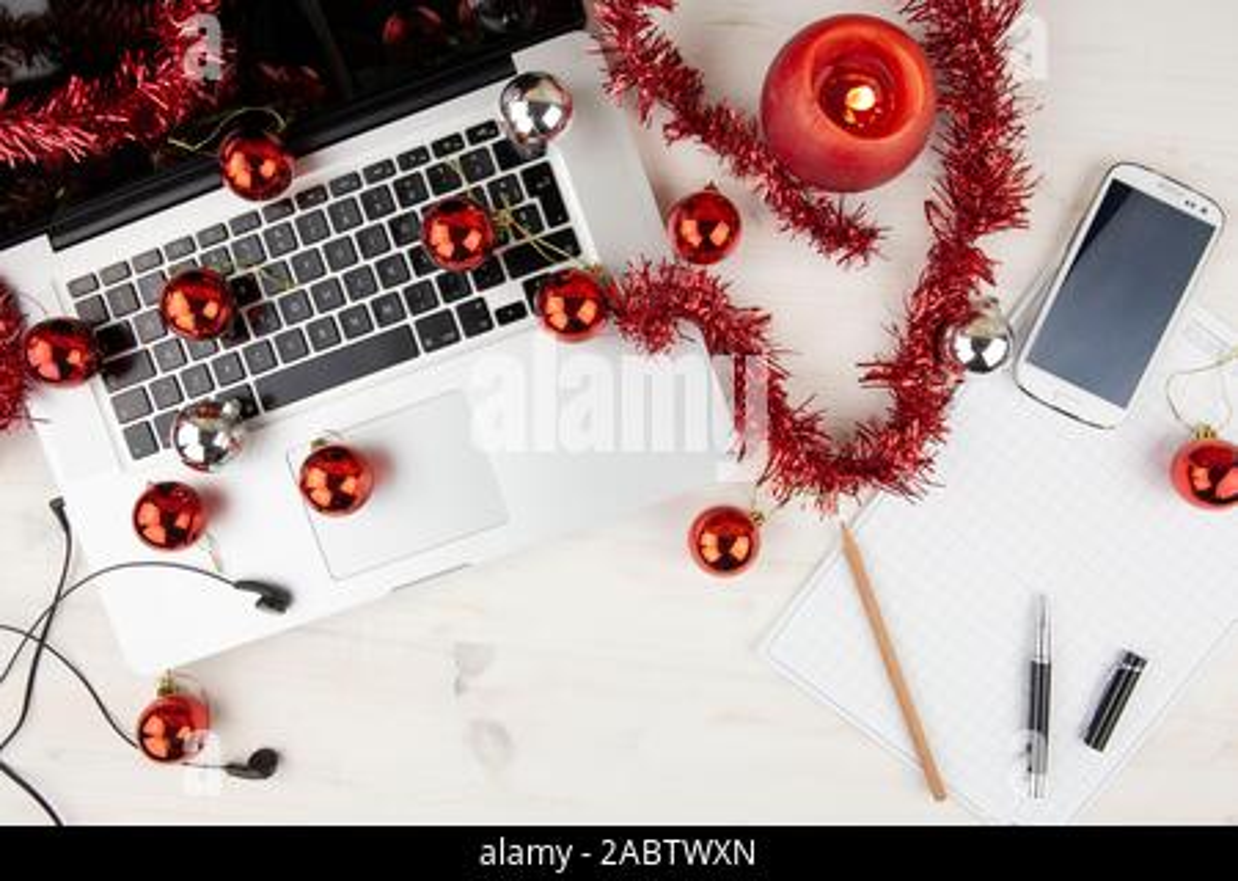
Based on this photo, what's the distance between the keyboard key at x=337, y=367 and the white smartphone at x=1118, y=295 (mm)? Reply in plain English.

The 3D distance between the keyboard key at x=337, y=367 and the white smartphone at x=1118, y=295 comes to 433mm.

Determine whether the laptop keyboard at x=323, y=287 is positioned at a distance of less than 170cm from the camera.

Yes.

